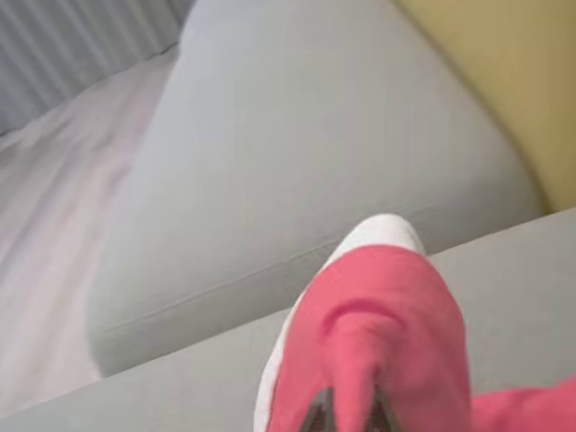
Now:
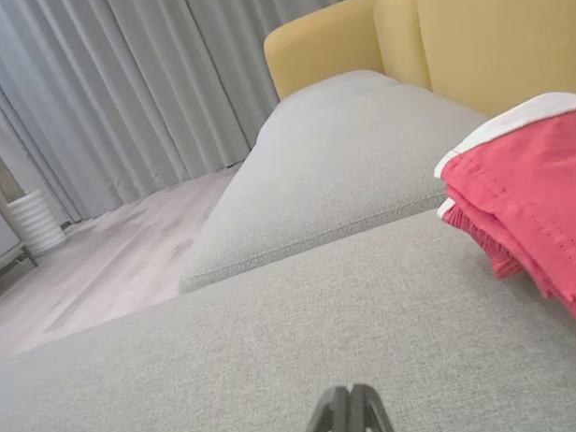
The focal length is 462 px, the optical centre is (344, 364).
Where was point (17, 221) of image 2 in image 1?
out of view
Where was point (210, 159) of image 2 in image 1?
[139, 44]
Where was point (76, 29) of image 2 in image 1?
out of view
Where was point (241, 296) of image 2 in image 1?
out of view
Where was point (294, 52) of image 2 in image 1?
out of view
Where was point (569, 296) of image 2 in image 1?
out of view
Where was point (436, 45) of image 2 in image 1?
out of view
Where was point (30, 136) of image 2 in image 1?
out of view
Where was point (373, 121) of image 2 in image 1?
[305, 60]
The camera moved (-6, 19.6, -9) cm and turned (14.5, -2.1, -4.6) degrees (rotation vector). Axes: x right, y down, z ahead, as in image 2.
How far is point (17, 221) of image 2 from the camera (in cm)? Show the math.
Same point in image 1: out of view, so can't triangulate
Depth ≈ 275.3 cm
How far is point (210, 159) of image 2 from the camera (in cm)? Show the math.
Same point in image 1: (139, 44)
Lens distortion: too large to triangulate
Depth ≈ 349.4 cm
